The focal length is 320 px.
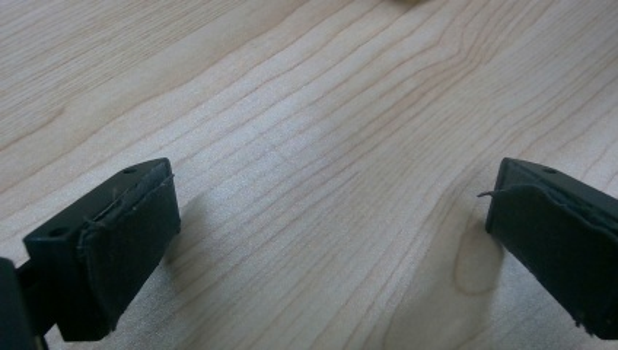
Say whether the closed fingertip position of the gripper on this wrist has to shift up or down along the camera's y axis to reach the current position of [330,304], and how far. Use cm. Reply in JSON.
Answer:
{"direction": "down", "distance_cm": 3.3}

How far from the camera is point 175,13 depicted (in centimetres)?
12.7

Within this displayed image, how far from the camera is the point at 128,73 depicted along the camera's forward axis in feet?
0.378

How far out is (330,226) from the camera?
0.094m

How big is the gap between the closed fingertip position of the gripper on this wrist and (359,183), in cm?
1.3

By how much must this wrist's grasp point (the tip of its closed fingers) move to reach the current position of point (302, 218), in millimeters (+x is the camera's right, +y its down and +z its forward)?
(-12, 11, -17)

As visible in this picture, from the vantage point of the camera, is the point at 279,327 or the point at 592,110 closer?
the point at 279,327

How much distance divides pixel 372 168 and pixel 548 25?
0.102m

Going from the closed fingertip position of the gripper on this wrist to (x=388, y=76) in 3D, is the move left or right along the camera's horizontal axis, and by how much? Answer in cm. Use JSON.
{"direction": "right", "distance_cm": 2.0}

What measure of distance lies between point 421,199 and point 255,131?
0.058 meters

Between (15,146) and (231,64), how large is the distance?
0.247ft

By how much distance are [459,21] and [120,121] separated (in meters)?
0.136

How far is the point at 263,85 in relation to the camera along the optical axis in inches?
4.54

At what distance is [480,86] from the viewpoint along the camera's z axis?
0.116m

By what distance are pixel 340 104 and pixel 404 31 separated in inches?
1.77

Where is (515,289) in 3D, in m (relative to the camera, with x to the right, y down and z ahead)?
(0.059, 0.033, 0.090)

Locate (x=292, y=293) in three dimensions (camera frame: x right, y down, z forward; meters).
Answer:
(-0.005, 0.033, 0.087)

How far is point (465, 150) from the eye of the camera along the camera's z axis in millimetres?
106

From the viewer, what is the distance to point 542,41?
0.412 ft

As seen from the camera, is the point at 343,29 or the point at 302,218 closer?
the point at 302,218

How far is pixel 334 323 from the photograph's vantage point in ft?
0.278

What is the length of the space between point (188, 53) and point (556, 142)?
0.135 meters

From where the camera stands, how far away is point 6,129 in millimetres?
104

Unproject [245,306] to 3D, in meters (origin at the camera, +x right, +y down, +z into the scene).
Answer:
(-0.017, 0.035, 0.085)

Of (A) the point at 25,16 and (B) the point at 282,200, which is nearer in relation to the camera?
(B) the point at 282,200
